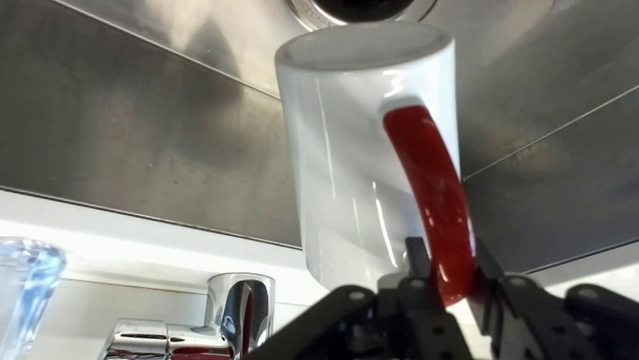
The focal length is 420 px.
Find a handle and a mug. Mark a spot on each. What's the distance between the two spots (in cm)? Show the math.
Handle: pixel (411, 130), depth ≈ 14.7 cm
Mug: pixel (365, 74), depth ≈ 14.9 cm
Gap in the image plane ≈ 2.6 cm
Depth gap = 14.9 - 14.7 = 0.2 cm
Straight-line distance = √(gap in the image plane² + depth gap²) = √(2.6² + 0.2²) = 2.6 cm
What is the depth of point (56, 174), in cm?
25.7
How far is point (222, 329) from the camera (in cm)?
31.3
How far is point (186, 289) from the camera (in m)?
0.354
